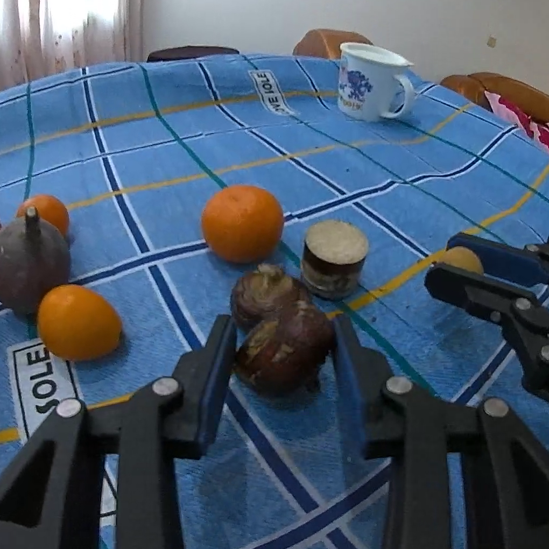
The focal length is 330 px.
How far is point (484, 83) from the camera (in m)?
2.07
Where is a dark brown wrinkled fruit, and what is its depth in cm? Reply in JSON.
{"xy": [281, 357], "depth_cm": 9.9}
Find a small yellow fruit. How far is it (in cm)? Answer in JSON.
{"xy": [460, 257], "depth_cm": 14.5}
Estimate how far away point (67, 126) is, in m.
0.30
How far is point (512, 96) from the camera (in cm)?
200.1
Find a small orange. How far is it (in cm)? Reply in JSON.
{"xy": [242, 218], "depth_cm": 17.3}
